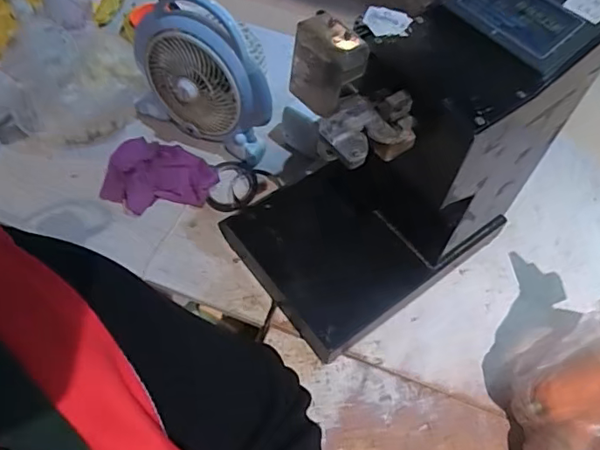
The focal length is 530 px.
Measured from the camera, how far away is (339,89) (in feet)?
1.80

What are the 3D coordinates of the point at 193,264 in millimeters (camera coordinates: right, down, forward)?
(-165, 61, 815)

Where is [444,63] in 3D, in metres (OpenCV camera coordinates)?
(0.147, -0.166, 0.538)

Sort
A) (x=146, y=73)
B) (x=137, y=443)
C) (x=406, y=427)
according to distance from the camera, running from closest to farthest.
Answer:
1. (x=137, y=443)
2. (x=406, y=427)
3. (x=146, y=73)

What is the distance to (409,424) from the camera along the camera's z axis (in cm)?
70.1

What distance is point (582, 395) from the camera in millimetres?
622

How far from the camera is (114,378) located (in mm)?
243

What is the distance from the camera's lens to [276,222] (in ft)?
2.56

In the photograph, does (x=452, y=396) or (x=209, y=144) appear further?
(x=209, y=144)

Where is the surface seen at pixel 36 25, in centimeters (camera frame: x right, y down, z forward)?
(-45.8, -34.5, 90.2)

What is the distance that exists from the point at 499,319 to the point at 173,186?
0.55 m

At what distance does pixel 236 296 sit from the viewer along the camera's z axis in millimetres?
788

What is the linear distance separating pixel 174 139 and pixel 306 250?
375 millimetres

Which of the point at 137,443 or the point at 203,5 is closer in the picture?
the point at 137,443

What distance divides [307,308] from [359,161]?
288mm

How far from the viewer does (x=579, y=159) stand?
939 millimetres

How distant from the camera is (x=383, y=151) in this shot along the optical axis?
513 mm

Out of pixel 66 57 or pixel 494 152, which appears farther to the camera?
pixel 66 57

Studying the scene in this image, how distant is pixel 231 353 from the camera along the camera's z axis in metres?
0.39

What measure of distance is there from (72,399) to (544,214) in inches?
32.82

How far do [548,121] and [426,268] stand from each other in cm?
26.4

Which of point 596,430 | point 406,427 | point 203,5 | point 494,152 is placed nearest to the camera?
point 494,152

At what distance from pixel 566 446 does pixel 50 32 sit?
3.231ft
